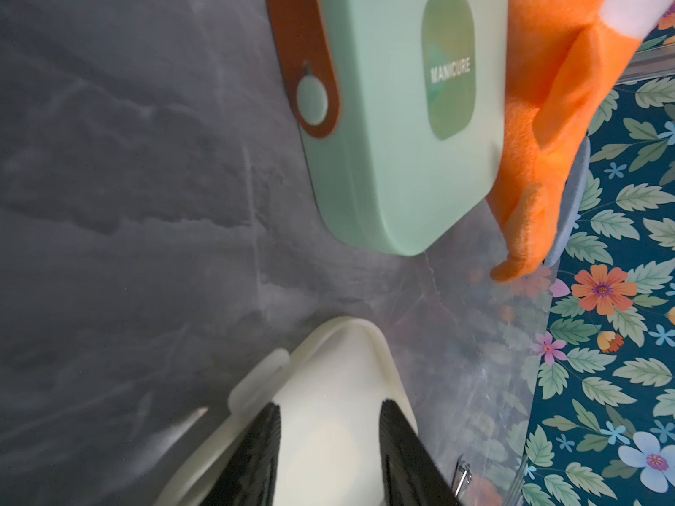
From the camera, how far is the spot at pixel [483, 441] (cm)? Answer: 30.8 cm.
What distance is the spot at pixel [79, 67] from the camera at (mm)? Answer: 55 mm.
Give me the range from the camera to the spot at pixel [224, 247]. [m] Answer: 0.080 m.
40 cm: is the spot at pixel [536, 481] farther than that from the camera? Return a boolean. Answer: True
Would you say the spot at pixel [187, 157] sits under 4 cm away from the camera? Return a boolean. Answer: False
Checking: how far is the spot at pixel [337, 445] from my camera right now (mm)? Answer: 124 mm.
